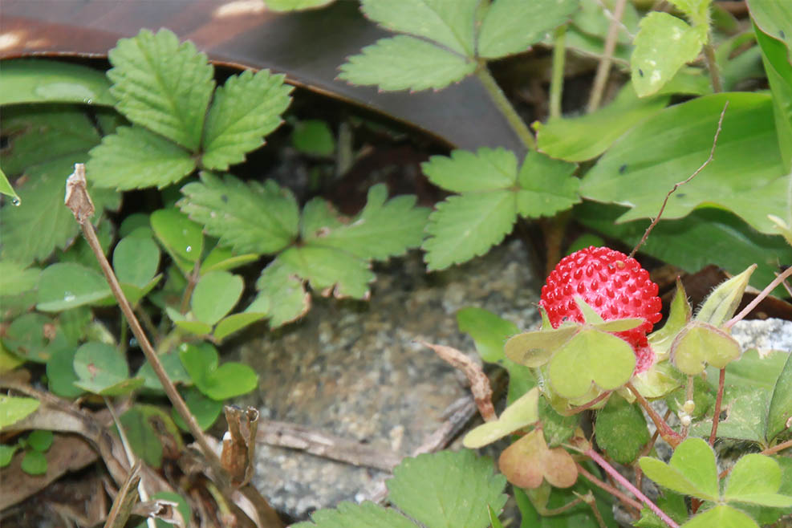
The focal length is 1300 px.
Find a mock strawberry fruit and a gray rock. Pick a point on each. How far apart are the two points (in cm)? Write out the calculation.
Mock strawberry fruit: at (605, 294), depth ≈ 11.9 cm
Gray rock: at (375, 371), depth ≈ 16.0 cm
Offset across the image ≈ 2.6 cm
Depth offset = 16.0 - 11.9 = 4.1 cm
Distance = √(offset across the image² + depth offset²) = √(2.6² + 4.1²) = 4.9 cm
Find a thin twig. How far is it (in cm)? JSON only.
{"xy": [683, 183], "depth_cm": 13.7}
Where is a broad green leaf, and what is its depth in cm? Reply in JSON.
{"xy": [692, 149], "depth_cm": 15.0}
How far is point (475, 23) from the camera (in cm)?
15.6
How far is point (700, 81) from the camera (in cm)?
15.5
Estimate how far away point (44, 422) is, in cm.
15.5
